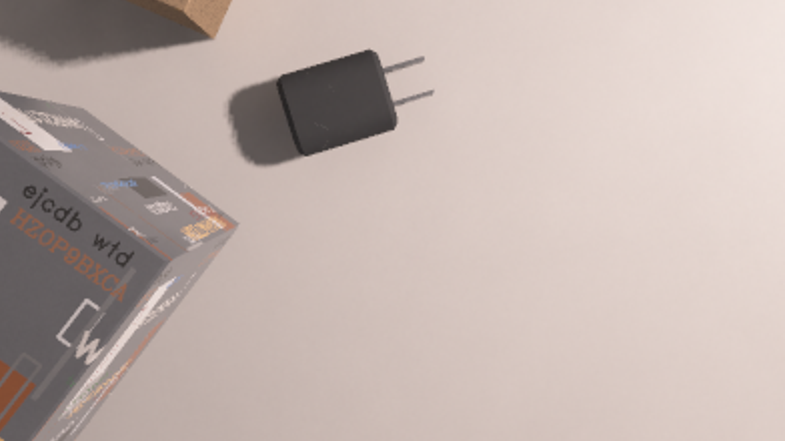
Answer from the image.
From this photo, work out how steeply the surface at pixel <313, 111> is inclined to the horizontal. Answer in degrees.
0 deg
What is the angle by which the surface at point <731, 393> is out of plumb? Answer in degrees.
90 deg
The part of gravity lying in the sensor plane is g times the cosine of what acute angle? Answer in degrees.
84 deg
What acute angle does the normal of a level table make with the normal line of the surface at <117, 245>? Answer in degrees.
0 deg
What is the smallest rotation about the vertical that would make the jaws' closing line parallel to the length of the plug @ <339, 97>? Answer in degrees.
16 deg
